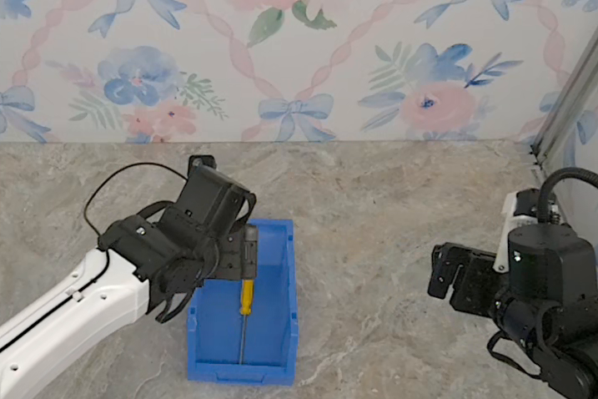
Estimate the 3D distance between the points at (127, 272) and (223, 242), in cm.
21.3
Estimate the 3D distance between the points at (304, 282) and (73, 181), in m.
0.468
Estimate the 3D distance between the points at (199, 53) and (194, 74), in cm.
4.8
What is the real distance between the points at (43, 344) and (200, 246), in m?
0.202
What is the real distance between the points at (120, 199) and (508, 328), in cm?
72.0
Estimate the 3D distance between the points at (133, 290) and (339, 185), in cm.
71.1
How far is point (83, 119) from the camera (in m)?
1.212
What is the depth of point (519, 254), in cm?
55.8
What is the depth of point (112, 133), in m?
1.237
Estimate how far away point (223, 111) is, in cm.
120.7
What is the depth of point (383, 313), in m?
0.996
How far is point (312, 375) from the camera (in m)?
0.935
